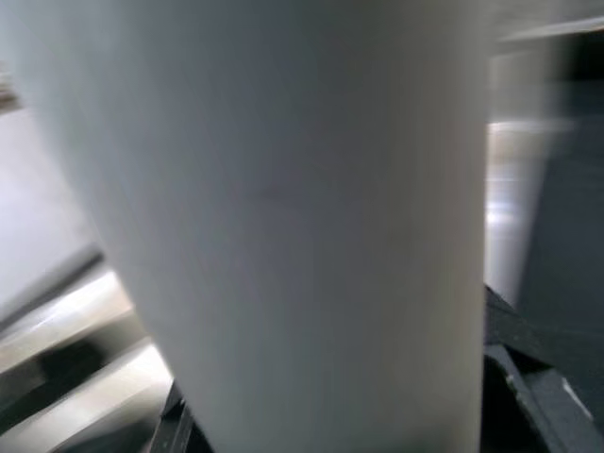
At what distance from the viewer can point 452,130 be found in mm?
48

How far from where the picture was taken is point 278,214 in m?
0.05

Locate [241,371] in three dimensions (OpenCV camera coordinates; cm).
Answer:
(-0.9, 2.3, 5.8)

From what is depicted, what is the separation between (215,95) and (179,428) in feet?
0.18

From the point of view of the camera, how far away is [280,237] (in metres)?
0.05

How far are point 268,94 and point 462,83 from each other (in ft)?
0.08

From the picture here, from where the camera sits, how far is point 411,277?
0.05 meters

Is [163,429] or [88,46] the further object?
[163,429]

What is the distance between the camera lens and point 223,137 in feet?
0.14

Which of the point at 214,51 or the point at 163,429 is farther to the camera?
the point at 163,429

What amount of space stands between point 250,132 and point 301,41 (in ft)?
0.04

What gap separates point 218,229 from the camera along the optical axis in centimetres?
4.7

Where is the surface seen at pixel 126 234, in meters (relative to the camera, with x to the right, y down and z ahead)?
(-0.024, 0.002, 0.052)

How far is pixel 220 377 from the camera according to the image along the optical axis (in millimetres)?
60

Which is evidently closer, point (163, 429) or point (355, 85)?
point (355, 85)

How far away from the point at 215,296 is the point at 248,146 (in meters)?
0.02

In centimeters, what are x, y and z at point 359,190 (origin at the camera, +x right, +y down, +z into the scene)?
(0.7, -0.4, 4.6)

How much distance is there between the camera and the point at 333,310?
53 mm

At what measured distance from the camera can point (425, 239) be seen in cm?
5.1

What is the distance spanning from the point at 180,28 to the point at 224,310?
0.115 ft

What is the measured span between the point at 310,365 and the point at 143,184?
34 mm
